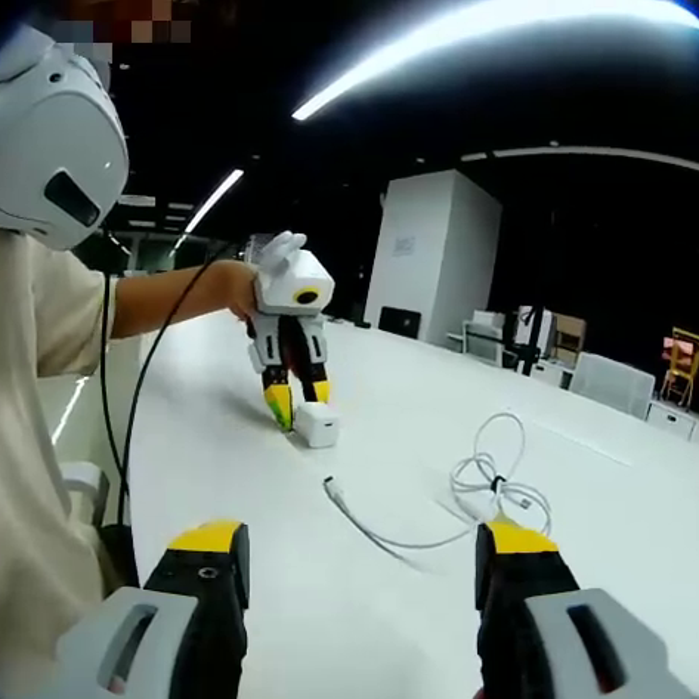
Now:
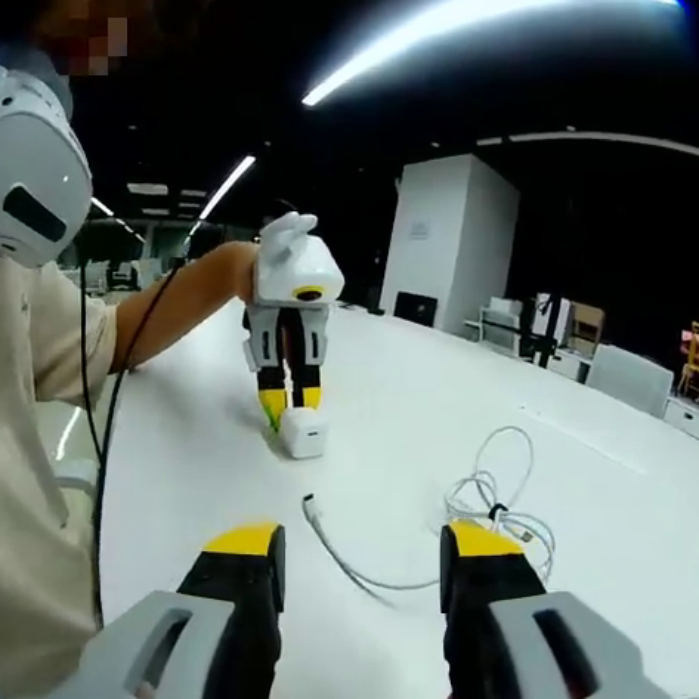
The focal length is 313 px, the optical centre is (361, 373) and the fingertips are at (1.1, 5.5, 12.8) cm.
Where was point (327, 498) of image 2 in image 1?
[344, 479]
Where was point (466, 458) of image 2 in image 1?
[465, 443]
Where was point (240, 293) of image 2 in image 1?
[237, 304]
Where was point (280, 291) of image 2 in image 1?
[281, 297]
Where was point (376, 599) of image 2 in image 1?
[397, 559]
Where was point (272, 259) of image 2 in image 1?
[272, 269]
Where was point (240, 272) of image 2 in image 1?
[240, 284]
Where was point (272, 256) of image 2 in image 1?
[272, 267]
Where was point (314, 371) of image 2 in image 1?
[319, 368]
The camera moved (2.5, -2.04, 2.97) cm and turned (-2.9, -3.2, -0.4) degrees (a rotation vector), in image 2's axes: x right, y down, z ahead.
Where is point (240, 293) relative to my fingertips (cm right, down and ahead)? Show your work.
Same point in image 1: (237, 304)
Lens distortion: too large to triangulate
Depth: about 29.5 cm
Right of the camera: about -12.3 cm
Down from the camera: about -8.2 cm
Offset = (right, down, depth) - fingertips = (-12.3, -8.2, 29.5) - (1.1, 5.5, 12.8) = (-13.4, -13.7, 16.7) cm
Between the fingers? no
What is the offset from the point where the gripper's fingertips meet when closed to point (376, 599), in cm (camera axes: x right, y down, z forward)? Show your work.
Same point in image 1: (397, 559)
Lens distortion: too large to triangulate
Depth: about 14.3 cm
Right of the camera: about 0.8 cm
Down from the camera: about 12.7 cm
Offset = (right, down, depth) - fingertips = (0.8, 12.7, 14.3) - (1.1, 5.5, 12.8) = (-0.3, 7.2, 1.5) cm
Between the fingers? no
